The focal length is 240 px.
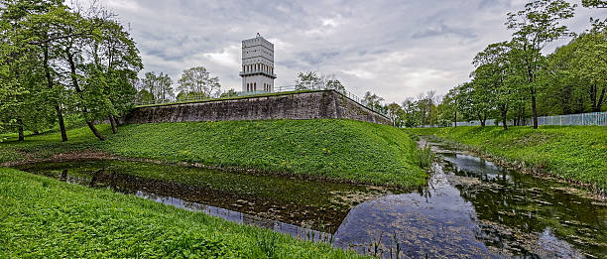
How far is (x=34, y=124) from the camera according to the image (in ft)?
65.6

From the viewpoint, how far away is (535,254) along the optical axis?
5801mm

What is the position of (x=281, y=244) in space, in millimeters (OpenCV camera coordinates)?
(-493, 2539, 5230)

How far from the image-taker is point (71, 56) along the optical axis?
2256 cm

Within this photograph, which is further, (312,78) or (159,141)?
(312,78)

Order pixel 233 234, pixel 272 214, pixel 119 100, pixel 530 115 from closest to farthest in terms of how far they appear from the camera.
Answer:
1. pixel 233 234
2. pixel 272 214
3. pixel 119 100
4. pixel 530 115

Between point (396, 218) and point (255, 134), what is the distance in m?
15.7

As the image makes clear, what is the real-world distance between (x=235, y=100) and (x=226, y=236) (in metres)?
25.3

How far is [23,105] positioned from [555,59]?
167 feet

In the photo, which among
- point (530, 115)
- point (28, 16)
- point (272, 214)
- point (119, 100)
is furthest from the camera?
point (530, 115)

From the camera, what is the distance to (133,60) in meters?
27.8

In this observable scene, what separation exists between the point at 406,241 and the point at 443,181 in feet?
26.7

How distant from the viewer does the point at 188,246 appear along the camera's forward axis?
4.57 meters

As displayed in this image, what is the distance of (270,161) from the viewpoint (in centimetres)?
1611

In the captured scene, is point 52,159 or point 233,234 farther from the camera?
point 52,159

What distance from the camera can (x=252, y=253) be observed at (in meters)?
4.56

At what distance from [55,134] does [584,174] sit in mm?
49612

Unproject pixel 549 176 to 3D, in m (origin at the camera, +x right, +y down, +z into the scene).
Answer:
(13.89, 2.63, 13.36)

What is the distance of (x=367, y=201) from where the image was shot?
31.8ft

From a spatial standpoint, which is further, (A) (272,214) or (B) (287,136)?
(B) (287,136)

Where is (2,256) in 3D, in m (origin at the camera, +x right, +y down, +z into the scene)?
(-5.13, 2.16, 4.04)

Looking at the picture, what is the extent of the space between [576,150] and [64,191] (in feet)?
86.9

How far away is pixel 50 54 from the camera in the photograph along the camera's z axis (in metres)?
21.7
